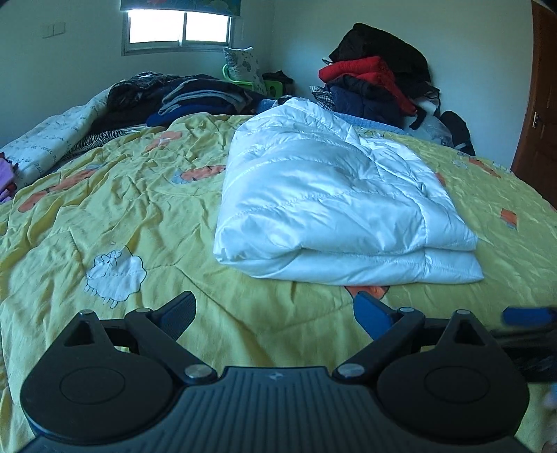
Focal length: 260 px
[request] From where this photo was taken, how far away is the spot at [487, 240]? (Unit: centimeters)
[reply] 29.8 centimeters
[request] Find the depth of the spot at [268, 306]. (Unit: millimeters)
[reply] 223 millimeters
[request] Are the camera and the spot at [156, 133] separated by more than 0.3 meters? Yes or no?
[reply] yes
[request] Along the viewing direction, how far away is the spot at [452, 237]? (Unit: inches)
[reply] 8.5 inches
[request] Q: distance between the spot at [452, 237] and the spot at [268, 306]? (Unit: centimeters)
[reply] 19.0 centimeters
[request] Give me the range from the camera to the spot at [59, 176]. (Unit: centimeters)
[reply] 41.4 centimeters
